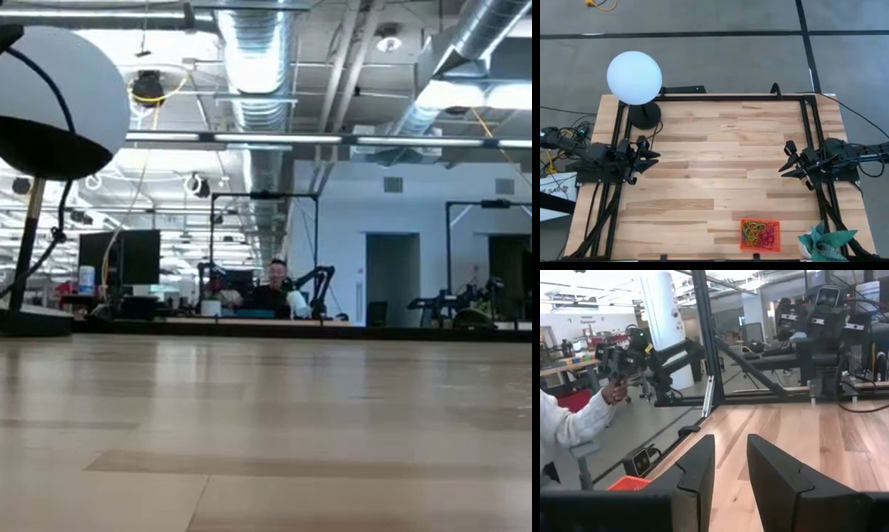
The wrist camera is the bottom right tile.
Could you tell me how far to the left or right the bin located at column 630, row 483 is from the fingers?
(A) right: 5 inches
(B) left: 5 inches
(B)
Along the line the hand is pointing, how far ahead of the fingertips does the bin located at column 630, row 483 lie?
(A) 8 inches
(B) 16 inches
(A)
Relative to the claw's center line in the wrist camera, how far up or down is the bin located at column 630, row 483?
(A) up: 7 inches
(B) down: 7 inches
(B)
